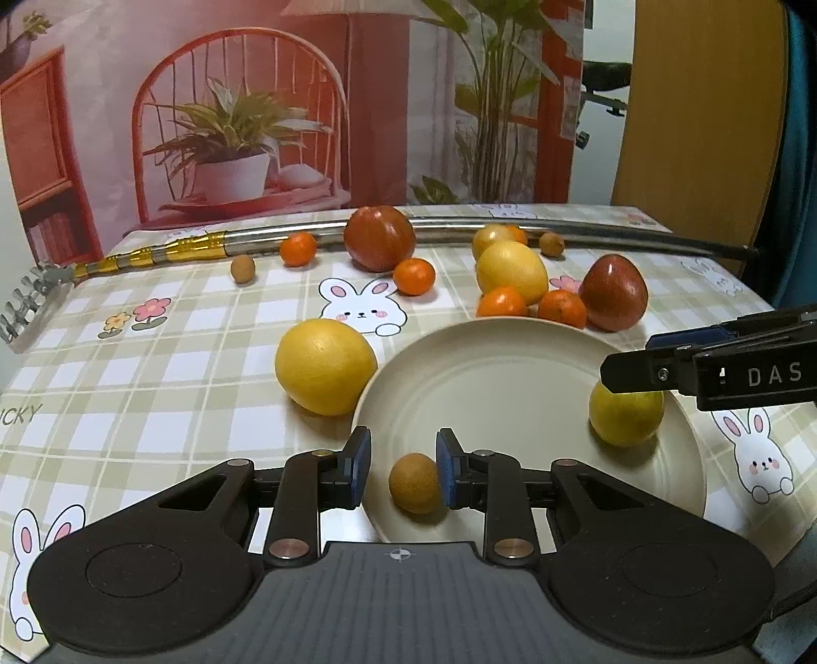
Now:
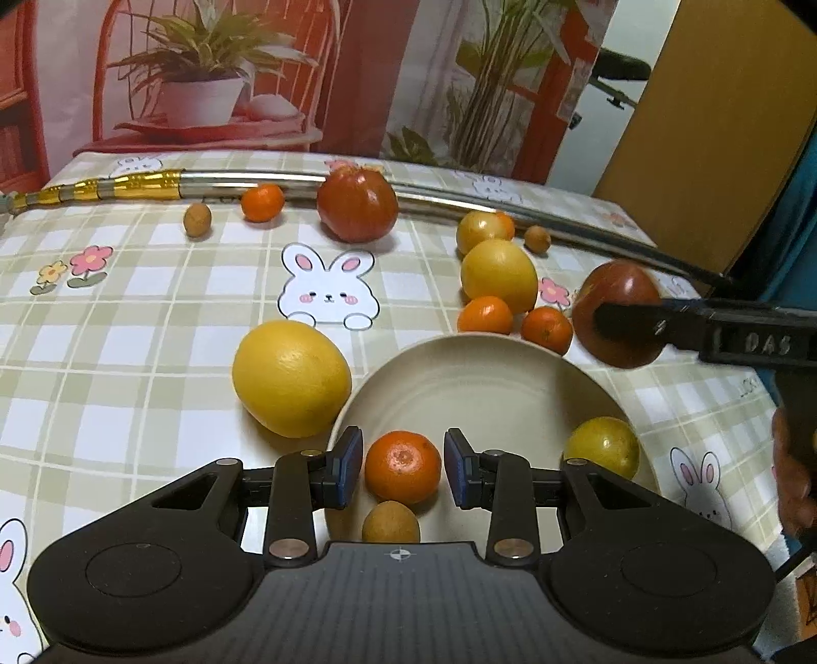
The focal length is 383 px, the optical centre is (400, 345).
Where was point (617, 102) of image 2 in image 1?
[616, 111]
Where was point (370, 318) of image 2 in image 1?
[399, 325]
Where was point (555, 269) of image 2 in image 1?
[572, 268]
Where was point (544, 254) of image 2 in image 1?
[560, 257]
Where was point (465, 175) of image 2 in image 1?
[482, 206]
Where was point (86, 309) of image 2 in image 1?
[149, 344]
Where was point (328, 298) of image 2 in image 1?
[361, 314]
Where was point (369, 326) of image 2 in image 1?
[398, 332]
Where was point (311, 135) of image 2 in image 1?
[340, 196]
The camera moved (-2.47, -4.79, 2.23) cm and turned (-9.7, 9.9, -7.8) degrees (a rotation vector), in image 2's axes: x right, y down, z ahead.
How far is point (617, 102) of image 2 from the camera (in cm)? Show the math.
Match in image 1: (616, 111)
Lens distortion: too large to triangulate
Depth ≈ 72.2 cm
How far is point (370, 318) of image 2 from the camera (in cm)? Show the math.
Match in image 1: (399, 325)
Lens distortion: small
With the camera's turn undone = (399, 325) rotated by (9.7, -9.9, 7.8) degrees = (339, 253)
Shift in y = 253 − 318 = -65 px
Pixels from centre = 253 − 345 = -92 px
Depth = (focal length × move down − pixels from centre × move ahead) ÷ shift = (383 × (-4.79) − (-92) × 2.23) ÷ (-65) = (-1834.57 − (-205.16)) ÷ (-65) = -1629.41 ÷ (-65) = 25.1 cm
